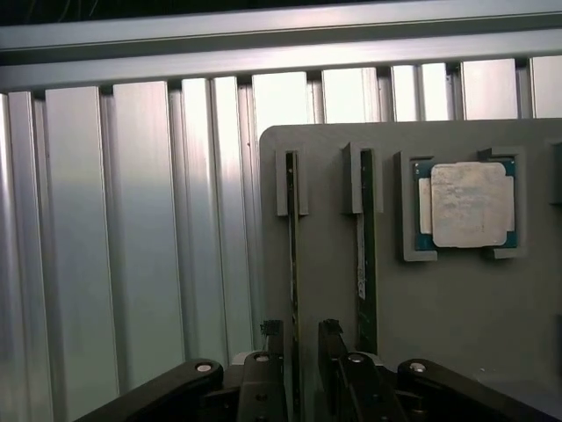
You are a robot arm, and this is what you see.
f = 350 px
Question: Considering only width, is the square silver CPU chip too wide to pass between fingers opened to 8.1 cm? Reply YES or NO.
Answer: NO.

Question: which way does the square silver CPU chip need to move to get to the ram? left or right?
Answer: Left.

